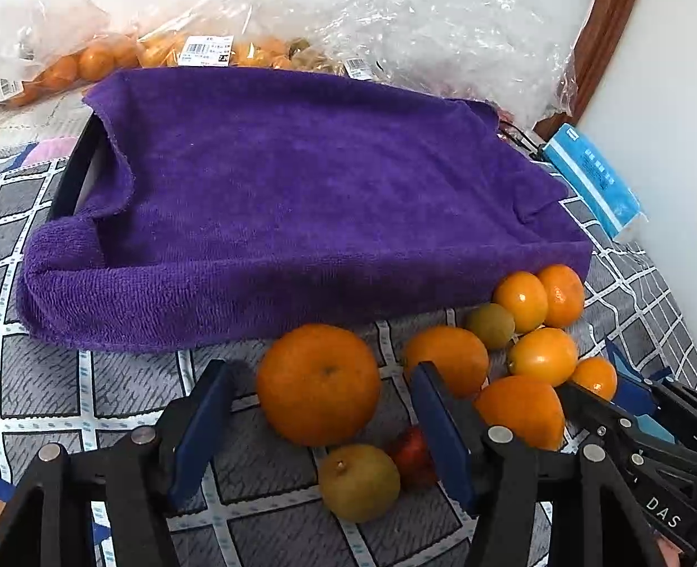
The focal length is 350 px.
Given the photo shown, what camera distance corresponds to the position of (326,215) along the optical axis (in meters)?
0.184

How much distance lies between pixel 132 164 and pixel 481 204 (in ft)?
0.788

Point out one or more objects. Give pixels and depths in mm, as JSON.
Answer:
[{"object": "purple towel", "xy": [306, 204], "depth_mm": 185}, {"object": "greenish fruit", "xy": [359, 481], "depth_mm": 90}, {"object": "small red fruit", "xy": [413, 453], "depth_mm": 105}]

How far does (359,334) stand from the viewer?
0.145 metres

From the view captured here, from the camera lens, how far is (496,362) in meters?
0.161

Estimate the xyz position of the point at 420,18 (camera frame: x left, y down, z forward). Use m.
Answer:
(-0.082, -0.277, 0.277)

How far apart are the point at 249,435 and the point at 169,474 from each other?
0.048 m

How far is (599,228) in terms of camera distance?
0.304 meters

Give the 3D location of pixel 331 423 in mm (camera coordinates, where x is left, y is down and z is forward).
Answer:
(4, 42, 97)

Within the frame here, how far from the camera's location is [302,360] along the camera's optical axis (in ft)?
0.331

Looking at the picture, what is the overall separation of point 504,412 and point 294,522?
3.25 inches

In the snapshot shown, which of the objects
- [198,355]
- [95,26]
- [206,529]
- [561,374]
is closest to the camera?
[206,529]

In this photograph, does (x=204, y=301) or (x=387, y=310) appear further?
(x=387, y=310)

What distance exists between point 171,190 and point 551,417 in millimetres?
205

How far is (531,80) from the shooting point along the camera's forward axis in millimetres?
404

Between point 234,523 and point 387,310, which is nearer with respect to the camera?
point 234,523

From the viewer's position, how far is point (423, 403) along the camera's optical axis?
96mm

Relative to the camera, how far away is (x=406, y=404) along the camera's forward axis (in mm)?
133
